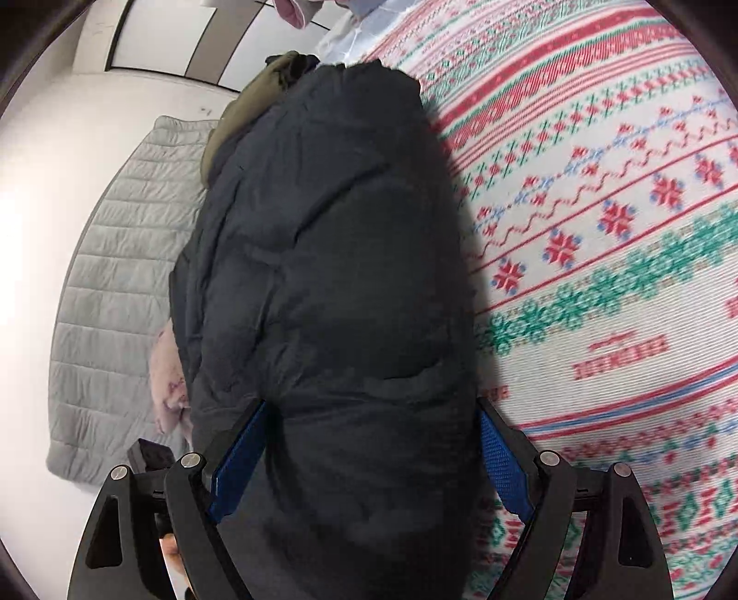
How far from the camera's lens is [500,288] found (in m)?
0.11

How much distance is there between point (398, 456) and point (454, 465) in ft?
0.08

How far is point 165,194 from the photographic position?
754 millimetres

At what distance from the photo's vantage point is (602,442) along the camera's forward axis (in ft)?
0.23

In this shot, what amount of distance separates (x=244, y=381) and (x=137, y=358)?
811mm

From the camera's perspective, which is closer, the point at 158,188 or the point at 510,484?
the point at 510,484

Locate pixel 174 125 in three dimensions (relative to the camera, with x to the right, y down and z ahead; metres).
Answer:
(-0.879, -0.839, 0.813)

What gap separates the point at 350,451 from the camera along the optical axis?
94mm

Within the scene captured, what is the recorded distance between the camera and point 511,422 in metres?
0.10

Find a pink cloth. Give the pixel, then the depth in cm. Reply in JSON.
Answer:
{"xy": [169, 379], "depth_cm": 42.9}

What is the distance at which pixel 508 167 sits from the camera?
109mm

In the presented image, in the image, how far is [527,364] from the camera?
0.10 m

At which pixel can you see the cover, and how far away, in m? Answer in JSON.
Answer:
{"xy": [600, 277], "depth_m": 0.078}

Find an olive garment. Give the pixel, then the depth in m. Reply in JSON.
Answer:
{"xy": [258, 93], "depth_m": 0.501}

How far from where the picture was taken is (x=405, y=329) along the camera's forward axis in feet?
0.32

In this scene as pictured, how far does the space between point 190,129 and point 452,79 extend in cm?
130.7

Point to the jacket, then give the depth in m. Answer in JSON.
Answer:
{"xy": [332, 259], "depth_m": 0.105}

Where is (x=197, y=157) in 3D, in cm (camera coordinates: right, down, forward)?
(-70.5, -63.6, 85.2)

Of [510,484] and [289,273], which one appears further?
[289,273]

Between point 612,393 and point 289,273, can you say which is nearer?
point 612,393

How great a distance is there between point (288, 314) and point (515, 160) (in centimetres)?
12.1

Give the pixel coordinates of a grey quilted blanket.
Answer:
(116,286)
